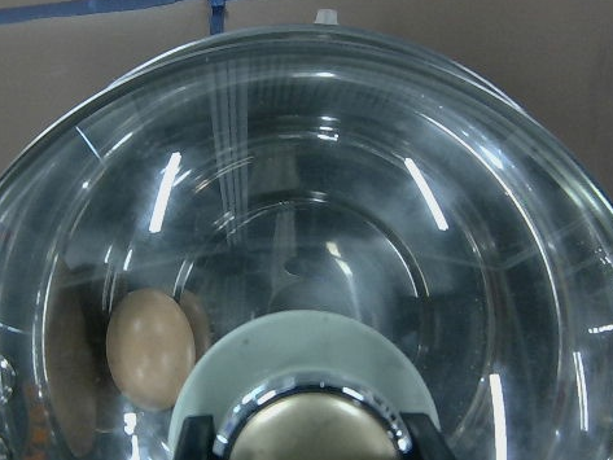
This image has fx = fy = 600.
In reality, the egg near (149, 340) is 4.0 centimeters wide.
